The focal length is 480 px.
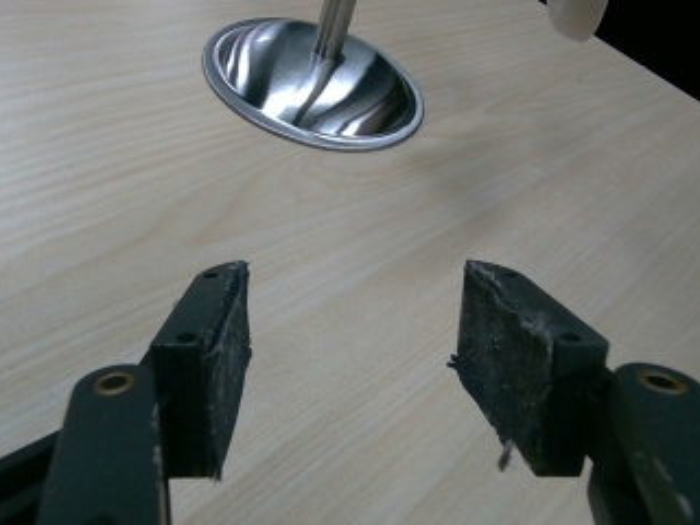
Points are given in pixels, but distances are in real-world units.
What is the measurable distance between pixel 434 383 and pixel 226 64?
0.23 m

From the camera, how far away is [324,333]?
206 millimetres

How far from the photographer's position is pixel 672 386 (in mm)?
68

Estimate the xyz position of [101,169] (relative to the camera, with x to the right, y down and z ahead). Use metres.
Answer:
(-0.122, -0.046, 0.224)

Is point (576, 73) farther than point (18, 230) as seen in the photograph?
Yes

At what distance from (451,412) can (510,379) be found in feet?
0.41

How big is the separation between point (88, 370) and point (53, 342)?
1.8cm

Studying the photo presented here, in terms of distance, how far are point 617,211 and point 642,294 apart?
0.07m

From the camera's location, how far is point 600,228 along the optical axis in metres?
0.32

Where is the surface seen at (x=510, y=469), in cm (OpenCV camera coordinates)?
(6.4, 8.3, 19.4)

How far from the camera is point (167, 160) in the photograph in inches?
9.49

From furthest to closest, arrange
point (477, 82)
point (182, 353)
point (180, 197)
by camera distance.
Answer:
point (477, 82), point (180, 197), point (182, 353)

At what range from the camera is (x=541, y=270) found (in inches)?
10.88

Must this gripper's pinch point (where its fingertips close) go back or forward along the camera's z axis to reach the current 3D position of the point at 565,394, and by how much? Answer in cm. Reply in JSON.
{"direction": "back", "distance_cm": 4.0}

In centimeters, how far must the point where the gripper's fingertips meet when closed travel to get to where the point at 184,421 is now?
5.4

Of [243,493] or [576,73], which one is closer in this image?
[243,493]

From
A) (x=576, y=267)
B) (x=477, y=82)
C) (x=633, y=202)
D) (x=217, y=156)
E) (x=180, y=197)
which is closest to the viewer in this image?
(x=180, y=197)

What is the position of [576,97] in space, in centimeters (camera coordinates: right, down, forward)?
(20.5, -15.0, 44.5)

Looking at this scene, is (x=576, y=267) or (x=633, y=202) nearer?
(x=576, y=267)

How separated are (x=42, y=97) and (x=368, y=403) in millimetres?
231

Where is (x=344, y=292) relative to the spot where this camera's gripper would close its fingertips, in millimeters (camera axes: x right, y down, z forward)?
(-5, 6, 110)

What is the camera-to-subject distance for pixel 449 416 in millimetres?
200

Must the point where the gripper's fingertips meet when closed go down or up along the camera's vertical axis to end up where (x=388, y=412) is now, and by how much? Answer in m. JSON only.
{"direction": "down", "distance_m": 0.053}

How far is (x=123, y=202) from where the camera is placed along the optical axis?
0.22 metres

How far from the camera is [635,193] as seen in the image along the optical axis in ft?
1.20

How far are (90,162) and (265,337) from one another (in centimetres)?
12.6

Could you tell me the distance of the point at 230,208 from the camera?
0.767ft
